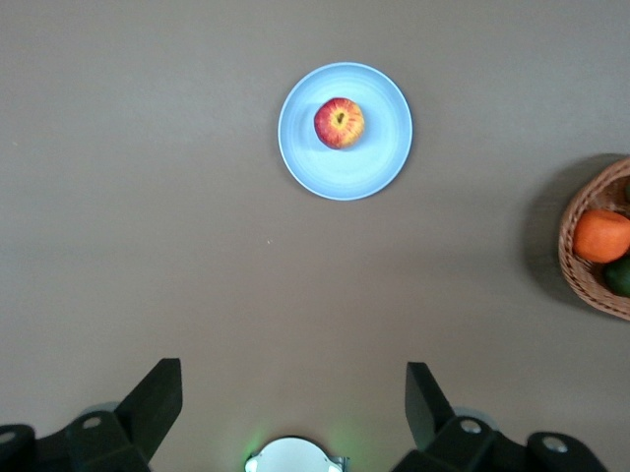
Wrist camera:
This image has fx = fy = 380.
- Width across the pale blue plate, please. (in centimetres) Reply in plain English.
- Looks like 20.1 centimeters.
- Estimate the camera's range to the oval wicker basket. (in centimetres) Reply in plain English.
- I'd estimate 56.1 centimeters.
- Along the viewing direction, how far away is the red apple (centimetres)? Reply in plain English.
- It's 52.6 centimeters away.
